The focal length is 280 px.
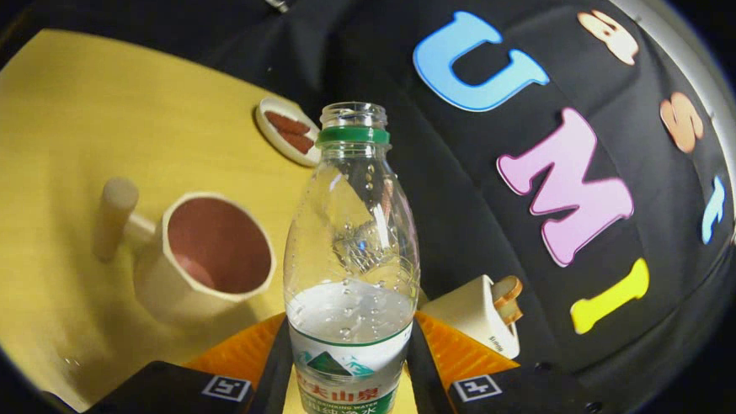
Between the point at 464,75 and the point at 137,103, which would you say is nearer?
the point at 137,103

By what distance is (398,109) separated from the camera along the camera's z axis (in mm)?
678

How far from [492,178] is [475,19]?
1.765 ft

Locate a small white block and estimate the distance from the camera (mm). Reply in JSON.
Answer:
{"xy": [481, 315], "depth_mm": 309}

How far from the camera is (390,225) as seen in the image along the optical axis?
0.103m

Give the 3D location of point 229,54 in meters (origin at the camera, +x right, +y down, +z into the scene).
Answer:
(-0.486, -0.629, 0.749)

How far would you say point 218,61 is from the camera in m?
0.746

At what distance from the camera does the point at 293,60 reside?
774mm

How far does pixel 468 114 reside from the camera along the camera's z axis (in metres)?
0.614

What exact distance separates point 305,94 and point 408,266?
83.0cm

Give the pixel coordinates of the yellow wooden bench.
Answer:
(51,135)

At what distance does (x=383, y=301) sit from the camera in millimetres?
101

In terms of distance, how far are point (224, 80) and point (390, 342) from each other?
703 mm

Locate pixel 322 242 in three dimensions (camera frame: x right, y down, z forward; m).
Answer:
(-0.016, 0.015, 0.100)

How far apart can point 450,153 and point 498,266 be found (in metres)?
0.339

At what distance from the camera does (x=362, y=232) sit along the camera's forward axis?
3.93 inches

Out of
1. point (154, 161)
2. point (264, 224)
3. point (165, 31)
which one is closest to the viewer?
point (154, 161)

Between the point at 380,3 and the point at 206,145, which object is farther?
the point at 380,3

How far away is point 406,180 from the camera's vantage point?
0.686 metres
